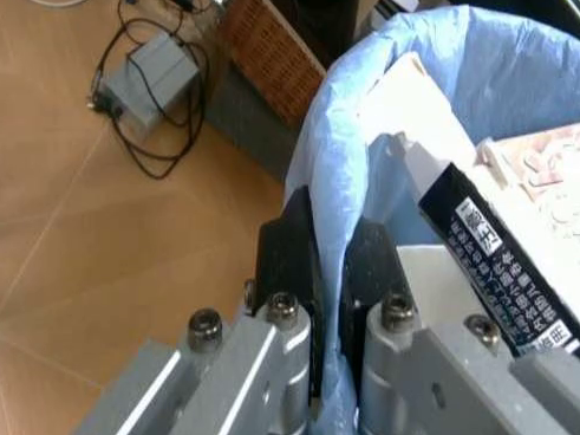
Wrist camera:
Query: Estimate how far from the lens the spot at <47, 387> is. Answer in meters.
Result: about 0.634 meters
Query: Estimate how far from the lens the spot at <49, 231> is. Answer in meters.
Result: about 0.725 meters
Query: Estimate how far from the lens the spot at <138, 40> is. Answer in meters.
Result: about 1.030 meters
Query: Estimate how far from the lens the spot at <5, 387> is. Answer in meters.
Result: about 0.601 meters
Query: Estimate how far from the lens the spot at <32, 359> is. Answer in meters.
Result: about 0.635 meters
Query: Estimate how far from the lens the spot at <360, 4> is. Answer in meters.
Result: about 1.285 meters
